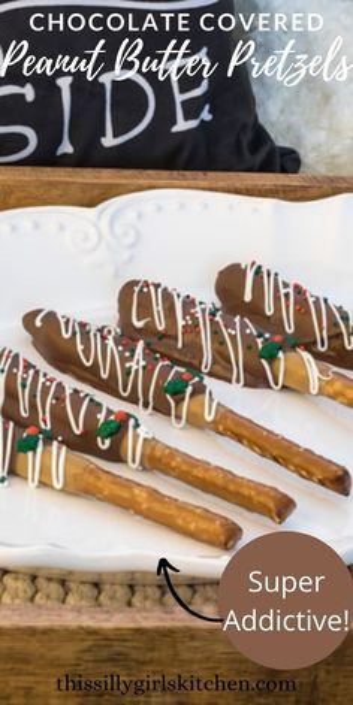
Tell me the distance between the camera and the holly candy decoration at (115,424). Use millimetres.
834 mm.
Actual length of the holly candy decoration at (115,424), please. Use millimetres.
20 mm.
Determine the distance from the pretzel rod at (281,450) to the holly candy decoration at (115,424). Use millimetres.
82 mm.
What gripper opening do I need for the pretzel rod at (281,450) in millimetres?
12 mm.
